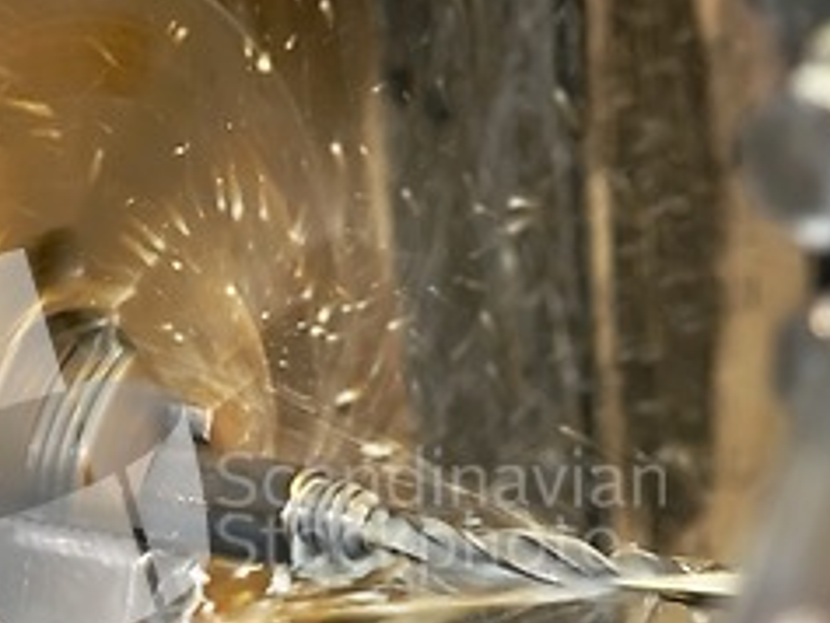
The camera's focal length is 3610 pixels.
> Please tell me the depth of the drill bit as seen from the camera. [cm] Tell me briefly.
The camera is separated from the drill bit by 72.5 centimetres.
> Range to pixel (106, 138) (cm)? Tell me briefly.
The z-distance from the camera to pixel (106, 138) is 69.5 centimetres.
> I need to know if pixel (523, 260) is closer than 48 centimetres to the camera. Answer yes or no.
No
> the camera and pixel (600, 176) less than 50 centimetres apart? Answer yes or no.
No
